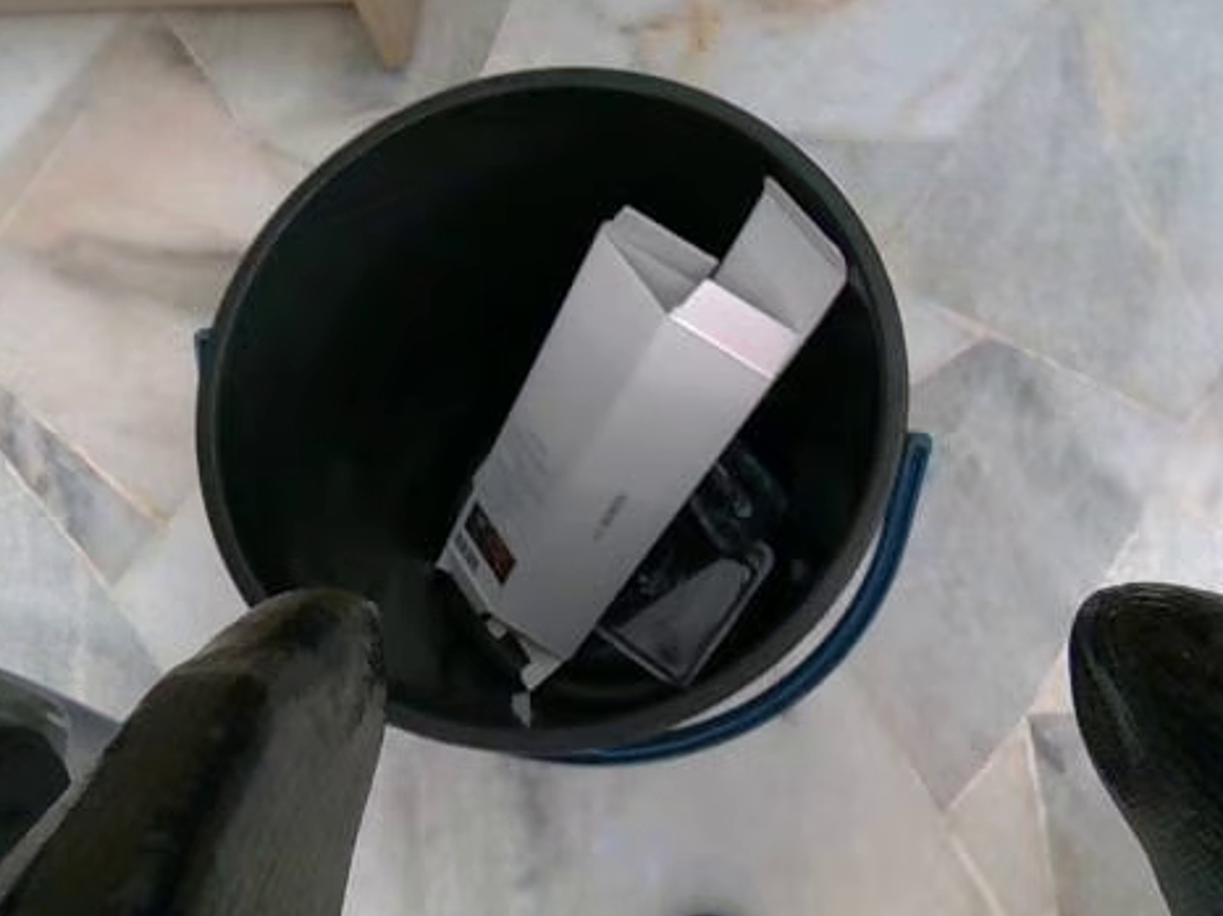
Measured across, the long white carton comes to 103 mm.
